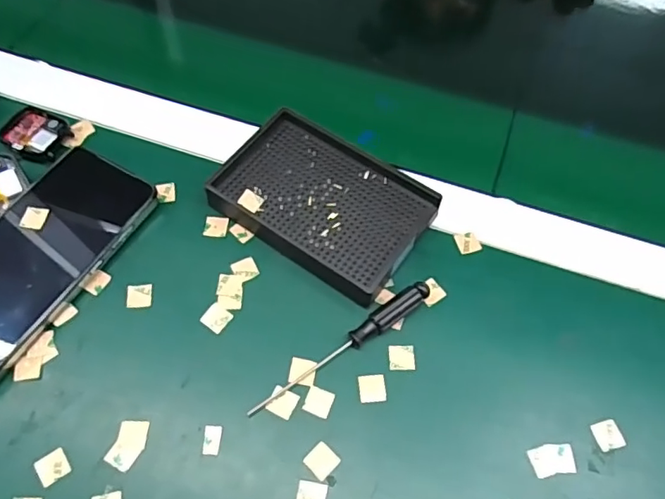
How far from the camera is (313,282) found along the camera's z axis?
35.7 centimetres

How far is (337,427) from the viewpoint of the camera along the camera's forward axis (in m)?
0.316

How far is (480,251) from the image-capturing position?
1.232 feet

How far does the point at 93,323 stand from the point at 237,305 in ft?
0.294

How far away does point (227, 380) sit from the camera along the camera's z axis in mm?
327

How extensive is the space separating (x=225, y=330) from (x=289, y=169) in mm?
121

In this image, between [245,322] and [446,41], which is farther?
[446,41]

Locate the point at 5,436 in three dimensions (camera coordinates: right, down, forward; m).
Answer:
(-0.184, 0.105, 0.307)

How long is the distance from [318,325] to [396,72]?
94.5 centimetres

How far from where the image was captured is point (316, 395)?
0.323 meters

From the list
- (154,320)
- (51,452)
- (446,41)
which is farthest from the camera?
(446,41)

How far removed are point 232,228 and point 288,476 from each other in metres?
0.165

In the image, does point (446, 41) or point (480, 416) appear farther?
point (446, 41)

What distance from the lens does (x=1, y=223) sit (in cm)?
36.2

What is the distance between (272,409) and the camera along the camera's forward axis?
1.044 feet

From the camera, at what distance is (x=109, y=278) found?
35.8 centimetres

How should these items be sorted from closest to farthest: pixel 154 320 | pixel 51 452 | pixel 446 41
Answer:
pixel 51 452 < pixel 154 320 < pixel 446 41

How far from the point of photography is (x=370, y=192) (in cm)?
37.9

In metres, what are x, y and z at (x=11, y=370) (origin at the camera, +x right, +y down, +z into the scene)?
(-0.190, 0.072, 0.323)

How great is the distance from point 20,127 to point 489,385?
377 millimetres

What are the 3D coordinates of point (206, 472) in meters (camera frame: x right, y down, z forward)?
(-0.070, 0.123, 0.302)

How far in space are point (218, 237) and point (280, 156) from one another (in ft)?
0.239

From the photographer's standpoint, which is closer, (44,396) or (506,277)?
(44,396)
